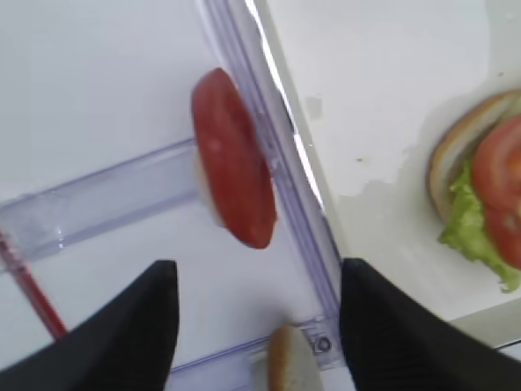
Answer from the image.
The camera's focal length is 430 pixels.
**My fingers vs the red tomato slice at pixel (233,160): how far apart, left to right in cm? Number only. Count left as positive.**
+1.0

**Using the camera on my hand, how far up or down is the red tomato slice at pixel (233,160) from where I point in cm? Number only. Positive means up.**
+1.6

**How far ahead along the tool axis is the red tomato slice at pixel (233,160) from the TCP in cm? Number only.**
6.9

